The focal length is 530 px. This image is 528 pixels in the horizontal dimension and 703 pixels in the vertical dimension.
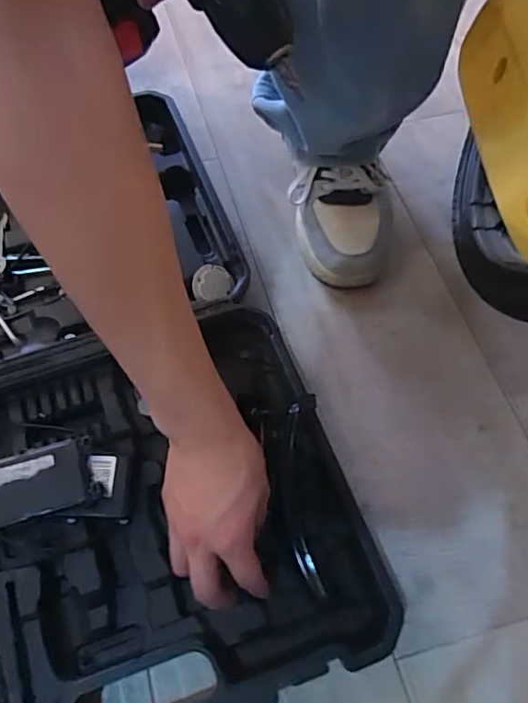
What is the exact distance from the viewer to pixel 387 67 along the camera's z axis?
0.479 m

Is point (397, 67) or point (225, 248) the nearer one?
point (397, 67)

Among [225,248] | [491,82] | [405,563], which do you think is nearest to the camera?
[491,82]

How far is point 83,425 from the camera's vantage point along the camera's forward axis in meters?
0.493

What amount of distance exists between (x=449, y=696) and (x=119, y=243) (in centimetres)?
43.2

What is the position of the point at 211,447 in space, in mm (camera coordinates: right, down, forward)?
(-37, 66, 366)

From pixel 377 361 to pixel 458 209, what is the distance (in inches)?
8.09

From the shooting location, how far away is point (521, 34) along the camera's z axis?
15.26 inches

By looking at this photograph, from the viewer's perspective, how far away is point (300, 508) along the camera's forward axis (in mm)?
465

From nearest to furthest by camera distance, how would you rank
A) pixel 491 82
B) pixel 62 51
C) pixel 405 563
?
pixel 62 51 < pixel 491 82 < pixel 405 563

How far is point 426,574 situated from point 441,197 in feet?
1.444

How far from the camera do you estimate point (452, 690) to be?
0.436 m

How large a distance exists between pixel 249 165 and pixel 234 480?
44.5cm

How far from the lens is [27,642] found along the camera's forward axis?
40.4 centimetres

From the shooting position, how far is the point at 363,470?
511 mm

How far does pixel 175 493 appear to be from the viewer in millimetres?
389

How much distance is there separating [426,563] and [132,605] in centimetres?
25.8

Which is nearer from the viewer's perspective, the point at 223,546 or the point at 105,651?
the point at 223,546

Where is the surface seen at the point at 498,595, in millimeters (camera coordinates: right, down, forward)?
(199, 210, 469)

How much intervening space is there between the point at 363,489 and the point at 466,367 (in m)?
0.172

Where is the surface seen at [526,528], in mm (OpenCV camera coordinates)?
(232, 158, 489)

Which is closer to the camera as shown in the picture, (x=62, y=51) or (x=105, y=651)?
(x=62, y=51)

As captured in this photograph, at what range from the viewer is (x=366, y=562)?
1.432 ft
